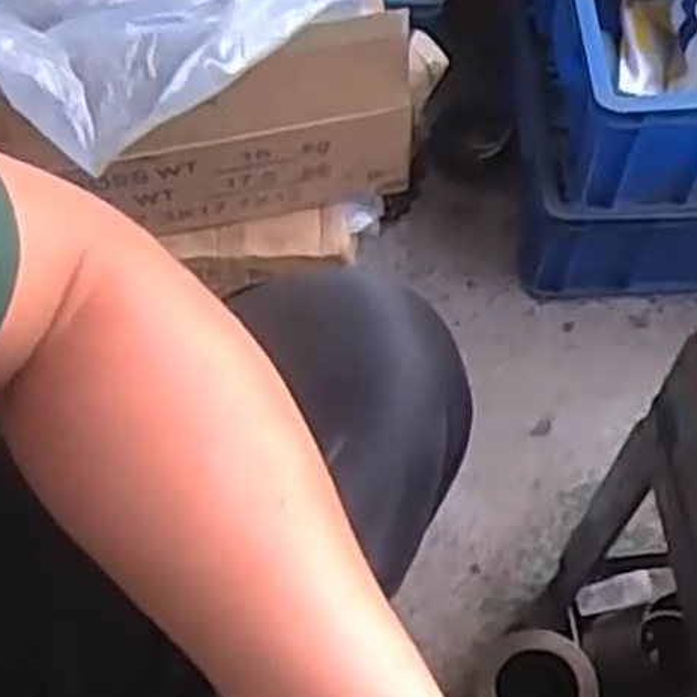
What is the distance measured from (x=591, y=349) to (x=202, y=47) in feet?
1.650

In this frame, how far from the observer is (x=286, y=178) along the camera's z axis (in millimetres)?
956

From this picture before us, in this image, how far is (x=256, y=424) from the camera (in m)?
0.426

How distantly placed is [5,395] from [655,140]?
62.0cm

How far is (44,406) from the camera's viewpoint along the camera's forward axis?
42.3cm

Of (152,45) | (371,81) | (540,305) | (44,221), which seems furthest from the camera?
(540,305)

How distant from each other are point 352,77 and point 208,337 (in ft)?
1.608

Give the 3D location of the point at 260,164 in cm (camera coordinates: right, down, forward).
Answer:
(-7.3, -15.5, 93.0)

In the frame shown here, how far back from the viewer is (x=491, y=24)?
4.027ft

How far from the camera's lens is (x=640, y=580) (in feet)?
2.970

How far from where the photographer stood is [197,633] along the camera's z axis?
0.418 m

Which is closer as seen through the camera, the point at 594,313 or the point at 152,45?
the point at 152,45

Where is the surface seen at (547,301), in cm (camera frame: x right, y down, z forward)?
(19.9, -4.7, 107.2)

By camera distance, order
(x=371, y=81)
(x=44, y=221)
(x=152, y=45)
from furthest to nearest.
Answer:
(x=371, y=81), (x=152, y=45), (x=44, y=221)

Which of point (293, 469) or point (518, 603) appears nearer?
point (293, 469)

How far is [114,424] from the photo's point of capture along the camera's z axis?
41.4 centimetres

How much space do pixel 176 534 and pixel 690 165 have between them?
659 mm

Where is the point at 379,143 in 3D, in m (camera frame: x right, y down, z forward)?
(0.028, -0.177, 0.947)

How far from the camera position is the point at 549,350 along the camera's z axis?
3.466ft

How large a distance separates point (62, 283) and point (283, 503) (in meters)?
0.118

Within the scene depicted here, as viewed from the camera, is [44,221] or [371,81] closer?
[44,221]

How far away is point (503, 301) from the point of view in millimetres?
1077

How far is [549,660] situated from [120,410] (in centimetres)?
47.6
